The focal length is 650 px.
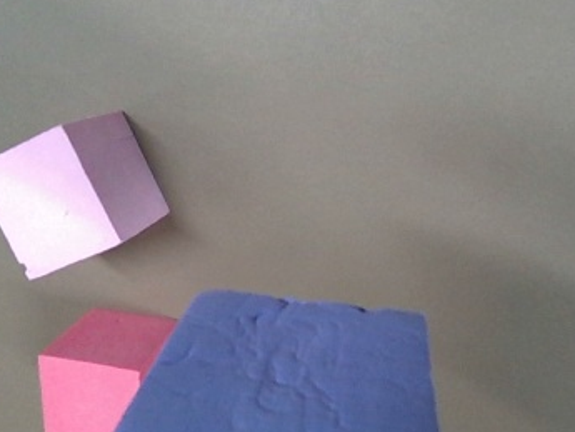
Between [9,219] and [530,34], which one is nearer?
[530,34]

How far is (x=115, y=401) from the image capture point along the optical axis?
352mm

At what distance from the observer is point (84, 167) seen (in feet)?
1.039

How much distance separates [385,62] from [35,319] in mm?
273

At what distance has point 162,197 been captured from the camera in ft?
1.230

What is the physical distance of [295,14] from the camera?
13.01 inches

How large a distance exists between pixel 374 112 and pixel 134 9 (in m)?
0.138

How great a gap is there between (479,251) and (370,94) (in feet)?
0.333

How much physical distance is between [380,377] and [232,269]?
250 mm

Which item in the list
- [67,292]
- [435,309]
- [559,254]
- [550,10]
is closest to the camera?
[550,10]

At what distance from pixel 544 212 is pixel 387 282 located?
3.63 inches

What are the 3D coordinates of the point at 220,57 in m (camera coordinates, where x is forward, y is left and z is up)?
(0.346, 0.035, 0.083)

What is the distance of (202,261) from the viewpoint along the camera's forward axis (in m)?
0.383

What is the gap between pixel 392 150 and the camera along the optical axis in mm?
338

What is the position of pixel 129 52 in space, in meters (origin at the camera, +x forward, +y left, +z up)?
(0.357, 0.085, 0.088)

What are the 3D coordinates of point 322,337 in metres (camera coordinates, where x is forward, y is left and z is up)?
(0.149, -0.008, -0.028)

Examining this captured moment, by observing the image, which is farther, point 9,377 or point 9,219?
point 9,377

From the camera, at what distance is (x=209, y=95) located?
35.3 centimetres

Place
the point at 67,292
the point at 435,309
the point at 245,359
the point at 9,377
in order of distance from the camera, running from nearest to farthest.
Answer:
the point at 245,359 → the point at 435,309 → the point at 67,292 → the point at 9,377

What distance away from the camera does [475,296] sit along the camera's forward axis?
34.9 centimetres

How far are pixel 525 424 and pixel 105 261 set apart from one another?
26.8cm

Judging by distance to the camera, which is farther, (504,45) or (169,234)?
(169,234)

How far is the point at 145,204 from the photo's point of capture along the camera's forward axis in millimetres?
356
